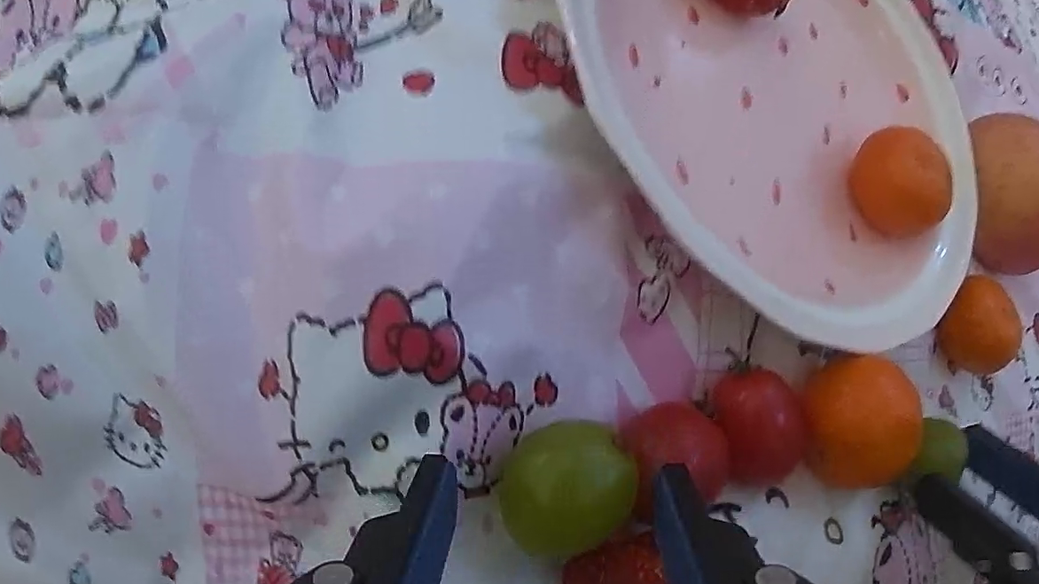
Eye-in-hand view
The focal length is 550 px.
With the plate at 738,125 as the destination, does the green fruit at 566,489 travel closer to the camera or farther from the camera?
Answer:
farther
Hey, can you tell me if the green fruit at 566,489 is narrower than 5.7 centimetres?
Answer:
Yes.
Given the plate at 738,125, is the green fruit at 566,489 left or right of it in the image?
Answer:
left
For the orange fruit at 861,401, the stationary target, which direction must the green fruit at 566,489 be moved horizontally in the image?
Answer:
right
On screen, is the green fruit at 566,489 positioned down or up compared with the orange fruit at 861,401?
Answer:
down
which way does the green fruit at 566,489 move in the image to get to the plate at 738,125, up or down?
Answer:
up
